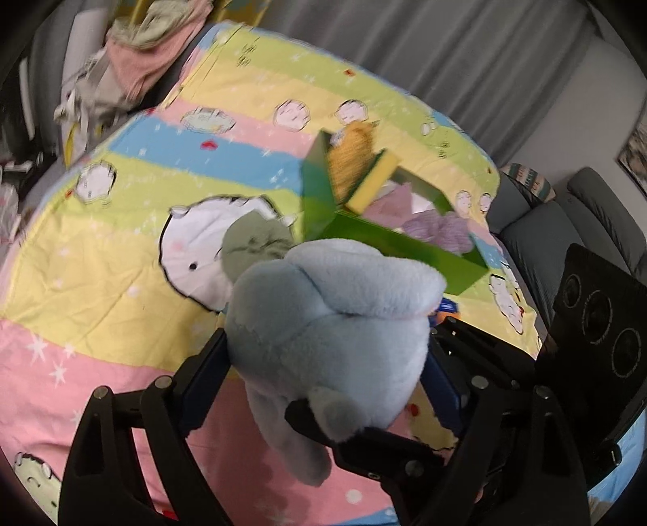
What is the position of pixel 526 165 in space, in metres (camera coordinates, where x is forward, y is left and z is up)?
(1.065, -1.254, 0.619)

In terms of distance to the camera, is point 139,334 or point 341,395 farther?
point 139,334

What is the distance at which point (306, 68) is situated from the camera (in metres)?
0.412

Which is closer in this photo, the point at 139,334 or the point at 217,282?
the point at 139,334

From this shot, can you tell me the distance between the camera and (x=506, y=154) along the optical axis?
112.8 cm

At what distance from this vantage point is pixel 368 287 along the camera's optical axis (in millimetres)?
84

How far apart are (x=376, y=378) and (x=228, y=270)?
162mm

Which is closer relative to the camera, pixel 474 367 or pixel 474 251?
pixel 474 367

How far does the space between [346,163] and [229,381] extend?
256 millimetres

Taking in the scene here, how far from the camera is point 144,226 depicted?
18.9cm

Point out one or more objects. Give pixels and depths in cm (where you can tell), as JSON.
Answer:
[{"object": "green box", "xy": [388, 239], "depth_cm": 23.7}, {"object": "striped bedspread", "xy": [101, 251]}, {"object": "striped bed", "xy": [121, 283], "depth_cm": 15.2}, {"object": "pale blue plush toy", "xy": [336, 320]}]

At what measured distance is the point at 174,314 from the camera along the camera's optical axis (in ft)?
0.540

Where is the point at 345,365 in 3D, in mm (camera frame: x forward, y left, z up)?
(79, -7, -34)

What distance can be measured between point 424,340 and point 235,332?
0.078 meters

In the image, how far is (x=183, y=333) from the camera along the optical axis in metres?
0.160

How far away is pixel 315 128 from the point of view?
483 millimetres

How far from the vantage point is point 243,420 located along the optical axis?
0.141 meters

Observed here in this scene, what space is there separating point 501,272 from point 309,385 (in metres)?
0.670
